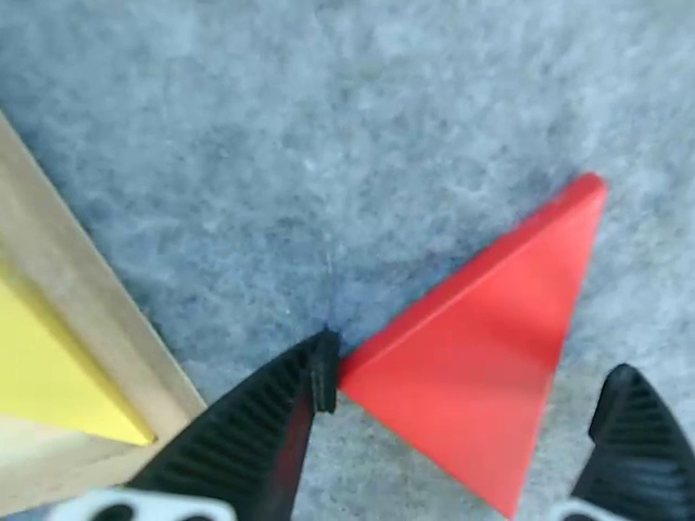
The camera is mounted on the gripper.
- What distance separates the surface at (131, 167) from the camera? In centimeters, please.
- approximately 9.2 cm
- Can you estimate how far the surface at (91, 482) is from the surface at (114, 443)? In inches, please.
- approximately 0.5 in
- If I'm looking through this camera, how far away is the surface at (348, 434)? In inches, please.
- approximately 5.1 in
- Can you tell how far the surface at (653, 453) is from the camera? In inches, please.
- approximately 3.3 in
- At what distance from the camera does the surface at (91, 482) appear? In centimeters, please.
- approximately 12.1 cm
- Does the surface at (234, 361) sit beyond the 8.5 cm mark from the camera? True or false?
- true
